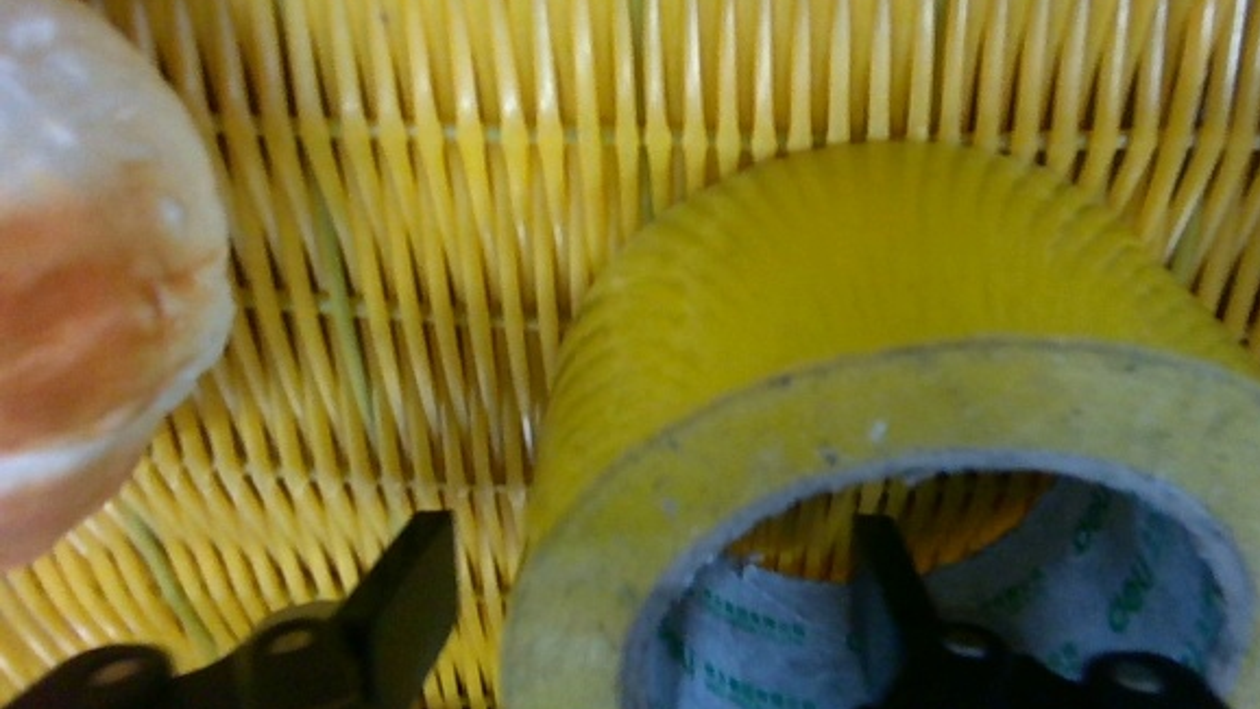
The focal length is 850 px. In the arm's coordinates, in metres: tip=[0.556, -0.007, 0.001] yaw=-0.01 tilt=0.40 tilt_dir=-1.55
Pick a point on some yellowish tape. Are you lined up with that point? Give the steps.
Yellowish tape: pixel (873, 271)
Spot straight below the gripper: (652, 563)
Offset right in the picture ≈ 0.031 m
Offset up in the picture ≈ 0.084 m
Picture right, in the arm's axes = (cos(yaw), sin(yaw)) = (cos(-0.01), sin(-0.01)) = (1.000, -0.010)
Picture up, in the arm's axes = (-sin(yaw), cos(yaw)) = (0.010, 1.000)
Move = offset right · picture right + offset up · picture up = 0.031 · (1.000, -0.010) + 0.084 · (0.010, 1.000) = (0.032, 0.084) m
Goal = tip + move = (0.556, -0.007) + (0.032, 0.084) = (0.588, 0.077) m
Length of the move = √(0.032² + 0.084²) = 0.090 m
Lined up (within 0.02 m)? 0.090 ≥ 0.02, so no
